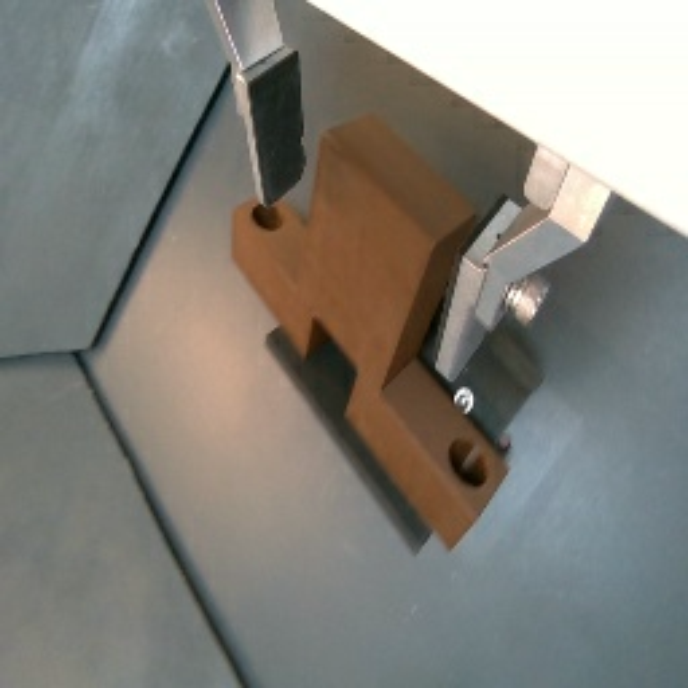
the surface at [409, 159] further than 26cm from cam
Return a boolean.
false
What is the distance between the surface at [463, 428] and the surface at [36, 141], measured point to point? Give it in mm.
326mm
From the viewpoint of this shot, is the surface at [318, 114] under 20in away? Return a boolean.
true
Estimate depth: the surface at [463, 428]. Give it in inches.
8.0in
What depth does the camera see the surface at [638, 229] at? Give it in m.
0.201m
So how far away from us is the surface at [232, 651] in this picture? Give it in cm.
28.4cm
